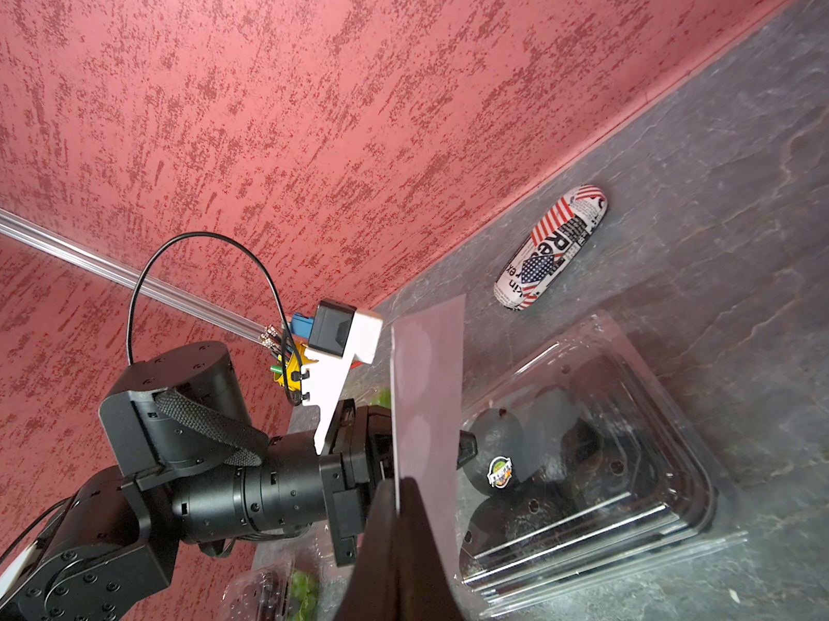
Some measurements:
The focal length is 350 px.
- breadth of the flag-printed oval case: 0.057m
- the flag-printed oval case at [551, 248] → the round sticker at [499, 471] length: 0.241m
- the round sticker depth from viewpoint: 0.275m
